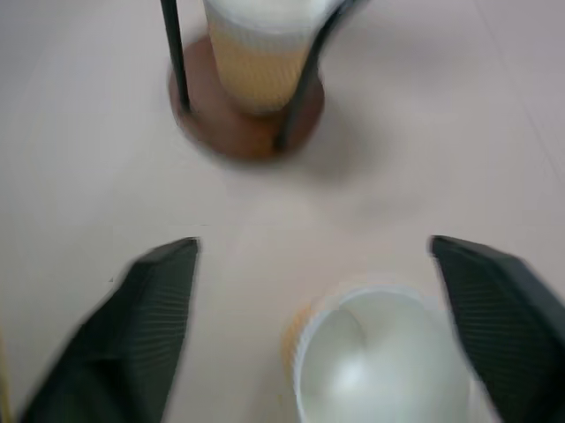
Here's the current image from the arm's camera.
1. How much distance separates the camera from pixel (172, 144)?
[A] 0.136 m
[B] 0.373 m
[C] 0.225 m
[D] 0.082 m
C
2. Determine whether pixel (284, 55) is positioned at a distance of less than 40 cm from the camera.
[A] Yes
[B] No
A
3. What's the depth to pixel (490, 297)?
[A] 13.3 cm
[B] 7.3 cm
B
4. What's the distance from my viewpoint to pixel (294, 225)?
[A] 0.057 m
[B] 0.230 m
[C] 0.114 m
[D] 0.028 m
B
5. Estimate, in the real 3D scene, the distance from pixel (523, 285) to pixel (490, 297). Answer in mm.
7 mm.
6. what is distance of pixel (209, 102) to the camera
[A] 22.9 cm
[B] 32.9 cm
A
